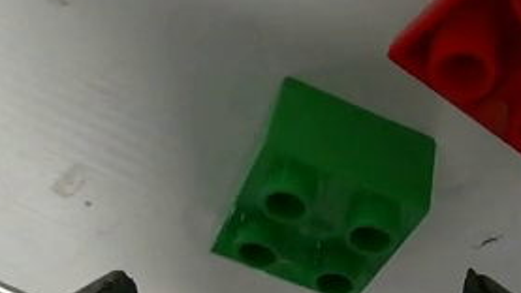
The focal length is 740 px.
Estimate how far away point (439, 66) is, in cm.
10.3
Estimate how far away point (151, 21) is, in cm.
13.1
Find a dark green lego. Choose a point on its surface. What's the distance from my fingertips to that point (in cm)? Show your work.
Where the fingertips would meet: pixel (298, 288), depth ≈ 14.9 cm
Dark green lego: pixel (339, 185), depth ≈ 12.9 cm
Forward = object depth − fingertip depth = 12.9 − 14.9 = -2.0 cm
Right of the fingertips ≈ 0.8 cm
Down from the fingertips ≈ -2.0 cm
Total distance = √(forward² + right² + down²) = √((-2.0)² + 0.8² + (-2.0)²) = 2.9 cm
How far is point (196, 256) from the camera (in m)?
0.182
